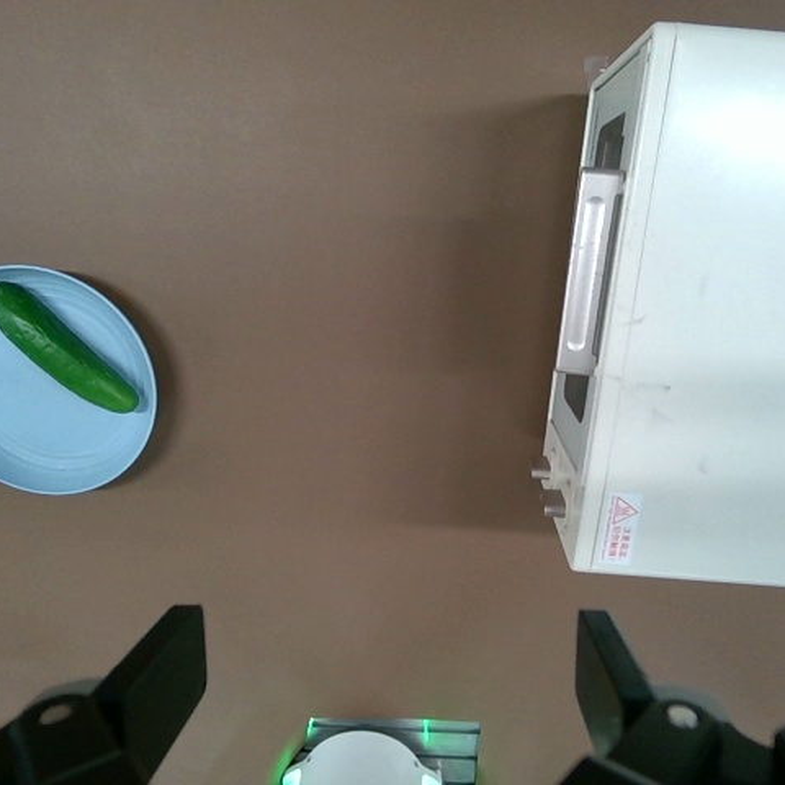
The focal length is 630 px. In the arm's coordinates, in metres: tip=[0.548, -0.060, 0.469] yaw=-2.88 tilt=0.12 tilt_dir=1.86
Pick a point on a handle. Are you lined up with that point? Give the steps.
Handle: at (601, 187)
Spot straight below the gripper: (432, 328)
Gap right in the image: about 0.112 m
Gap up in the image: about 0.116 m
Image right, in the arm's axes = (cos(yaw), sin(yaw)) = (cos(-2.88), sin(-2.88)) = (-0.966, -0.259)
Image up, in the arm's axes = (-sin(yaw), cos(yaw)) = (0.259, -0.966)
Move = gap right * image right + gap up * image up = 0.112 * (-0.966, -0.259) + 0.116 * (0.259, -0.966) = (-0.078, -0.141) m
Goal = tip + move = (0.548, -0.060) + (-0.078, -0.141) = (0.470, -0.201) m
Distance to move = sqrt((-0.078)^2 + (-0.141)^2) = 0.161 m
Lined up (within 0.02 m)? 0.161 >= 0.02, so no
